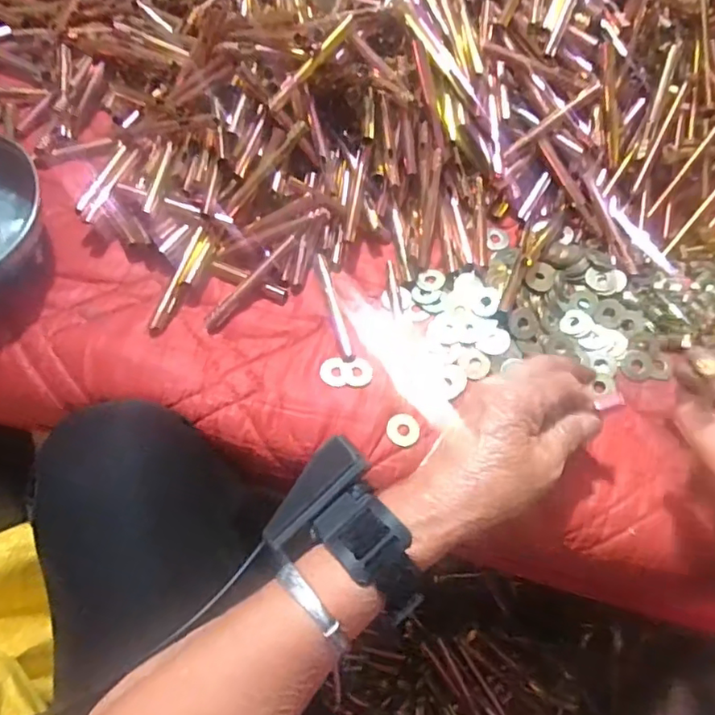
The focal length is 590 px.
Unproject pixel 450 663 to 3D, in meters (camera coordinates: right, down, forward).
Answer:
(0.098, 0.322, 0.619)

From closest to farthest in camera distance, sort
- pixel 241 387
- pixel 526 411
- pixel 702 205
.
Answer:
pixel 526 411, pixel 241 387, pixel 702 205

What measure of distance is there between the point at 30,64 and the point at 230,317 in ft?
1.097

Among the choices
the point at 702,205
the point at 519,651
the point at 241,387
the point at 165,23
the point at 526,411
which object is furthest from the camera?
the point at 519,651

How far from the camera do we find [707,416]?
1.088ft

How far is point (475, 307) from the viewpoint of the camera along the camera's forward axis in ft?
1.405

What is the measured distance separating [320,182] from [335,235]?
0.043 metres

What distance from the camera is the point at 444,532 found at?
299 mm

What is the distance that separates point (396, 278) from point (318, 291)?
0.059 meters

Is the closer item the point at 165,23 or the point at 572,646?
the point at 165,23

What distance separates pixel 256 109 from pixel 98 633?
1.218 feet

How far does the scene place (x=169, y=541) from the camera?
0.373 metres

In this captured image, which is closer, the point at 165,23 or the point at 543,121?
the point at 543,121

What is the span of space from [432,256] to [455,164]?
83 millimetres

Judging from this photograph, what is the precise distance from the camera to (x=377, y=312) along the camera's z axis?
1.424 ft

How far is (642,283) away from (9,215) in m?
0.481

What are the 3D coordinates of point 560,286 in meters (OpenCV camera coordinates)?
(0.150, -0.053, 0.435)

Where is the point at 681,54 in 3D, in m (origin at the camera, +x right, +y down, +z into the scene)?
(0.255, -0.238, 0.461)

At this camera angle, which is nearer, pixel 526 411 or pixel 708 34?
pixel 526 411

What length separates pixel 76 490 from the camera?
342mm

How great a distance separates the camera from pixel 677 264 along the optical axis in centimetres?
45.6

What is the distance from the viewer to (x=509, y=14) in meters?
0.460

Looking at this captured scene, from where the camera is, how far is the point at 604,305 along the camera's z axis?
0.432 m
